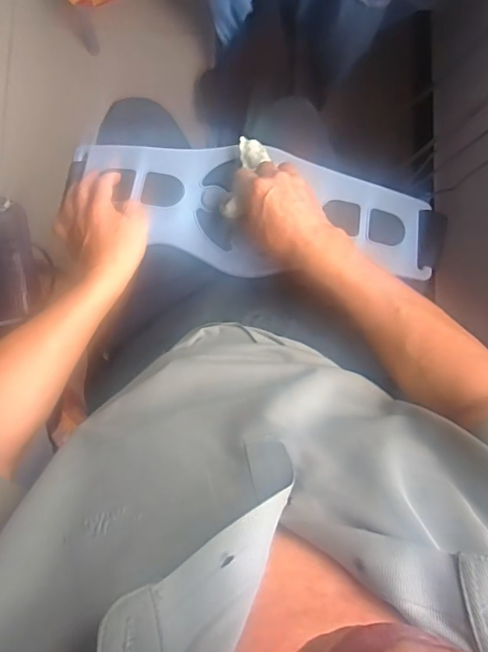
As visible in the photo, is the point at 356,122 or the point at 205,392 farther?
the point at 356,122

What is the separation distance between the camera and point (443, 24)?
98.1 centimetres

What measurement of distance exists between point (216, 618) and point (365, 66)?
141.0 cm

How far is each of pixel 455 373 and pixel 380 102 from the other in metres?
1.129

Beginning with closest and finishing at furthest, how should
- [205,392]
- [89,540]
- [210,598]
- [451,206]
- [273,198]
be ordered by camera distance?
[210,598]
[89,540]
[205,392]
[273,198]
[451,206]

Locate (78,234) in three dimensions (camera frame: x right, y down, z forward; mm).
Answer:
(-185, -103, 522)

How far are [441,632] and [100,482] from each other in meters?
0.198

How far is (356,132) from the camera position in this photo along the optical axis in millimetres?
1381

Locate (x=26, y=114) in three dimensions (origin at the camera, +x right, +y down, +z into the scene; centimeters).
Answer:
(-55.9, -54.3, 118.8)

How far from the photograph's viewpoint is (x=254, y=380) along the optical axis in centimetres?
39.2

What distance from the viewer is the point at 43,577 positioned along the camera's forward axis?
242 mm

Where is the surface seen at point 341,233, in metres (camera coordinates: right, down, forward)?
(0.098, -0.094, 0.477)

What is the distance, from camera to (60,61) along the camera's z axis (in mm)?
1166

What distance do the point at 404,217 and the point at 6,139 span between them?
1.061 m

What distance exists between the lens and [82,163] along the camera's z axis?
23.14 inches

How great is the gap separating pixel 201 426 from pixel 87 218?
0.298 m

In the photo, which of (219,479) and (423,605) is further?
(219,479)

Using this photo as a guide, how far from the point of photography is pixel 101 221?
50.6cm

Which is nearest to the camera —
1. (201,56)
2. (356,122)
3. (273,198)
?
(273,198)

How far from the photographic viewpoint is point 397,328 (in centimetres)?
43.9

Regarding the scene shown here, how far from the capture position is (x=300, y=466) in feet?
0.925

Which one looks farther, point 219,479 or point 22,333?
point 22,333

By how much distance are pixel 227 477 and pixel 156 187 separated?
41.2 cm
